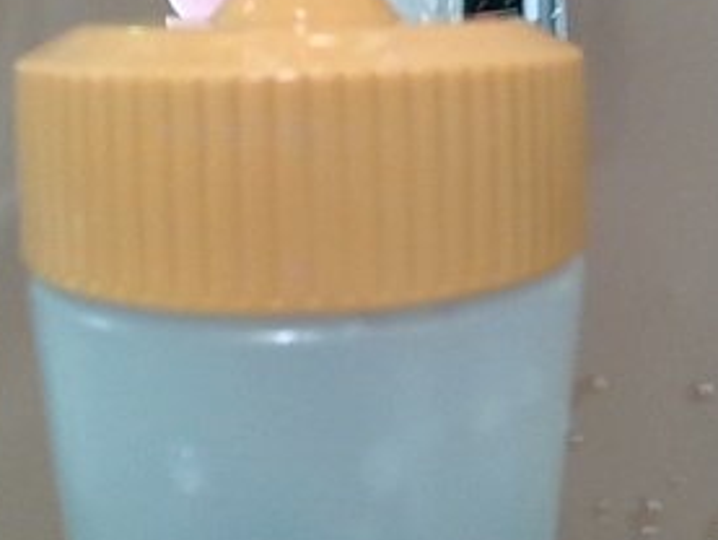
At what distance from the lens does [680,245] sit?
446 mm

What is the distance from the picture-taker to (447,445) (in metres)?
0.087

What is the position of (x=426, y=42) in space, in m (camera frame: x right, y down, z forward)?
(0.006, -0.019, 0.081)

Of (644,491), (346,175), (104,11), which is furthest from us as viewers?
(104,11)

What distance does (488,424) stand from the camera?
3.52 inches

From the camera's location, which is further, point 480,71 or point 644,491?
point 644,491

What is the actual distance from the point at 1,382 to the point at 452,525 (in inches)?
22.19

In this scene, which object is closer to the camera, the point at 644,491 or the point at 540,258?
the point at 540,258

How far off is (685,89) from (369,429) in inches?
16.21

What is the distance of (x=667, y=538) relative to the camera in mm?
432

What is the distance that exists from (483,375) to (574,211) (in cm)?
1.8

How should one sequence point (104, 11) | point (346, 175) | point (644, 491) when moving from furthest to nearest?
point (104, 11) → point (644, 491) → point (346, 175)

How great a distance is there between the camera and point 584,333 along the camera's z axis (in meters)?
0.460

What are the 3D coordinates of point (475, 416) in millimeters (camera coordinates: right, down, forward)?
(10, 13, 88)

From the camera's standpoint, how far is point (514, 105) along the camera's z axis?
3.23 inches

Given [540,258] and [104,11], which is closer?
[540,258]

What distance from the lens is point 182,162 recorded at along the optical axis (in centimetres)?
7.7

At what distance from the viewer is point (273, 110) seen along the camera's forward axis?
2.95 inches

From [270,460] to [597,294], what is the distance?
39.3cm

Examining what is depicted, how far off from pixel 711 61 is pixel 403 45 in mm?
411

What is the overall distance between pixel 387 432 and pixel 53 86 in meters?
0.040

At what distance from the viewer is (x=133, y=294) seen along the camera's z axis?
0.082 metres

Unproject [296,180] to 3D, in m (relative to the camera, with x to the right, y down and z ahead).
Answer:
(-0.005, -0.007, 0.076)
